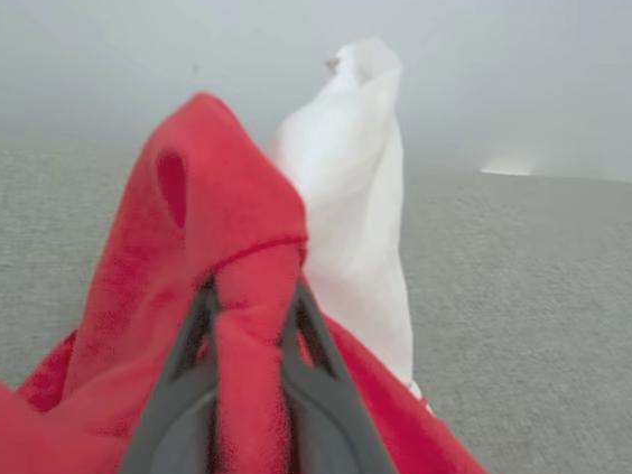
I'd like the distance from the camera to the spot at pixel (101, 54). Use cm.
44.4 centimetres
I'd like the distance from the camera to the spot at pixel (602, 399). Use cm.
26.0 centimetres
I'd like the distance from the camera to the spot at pixel (604, 282). Use cm.
33.6 centimetres
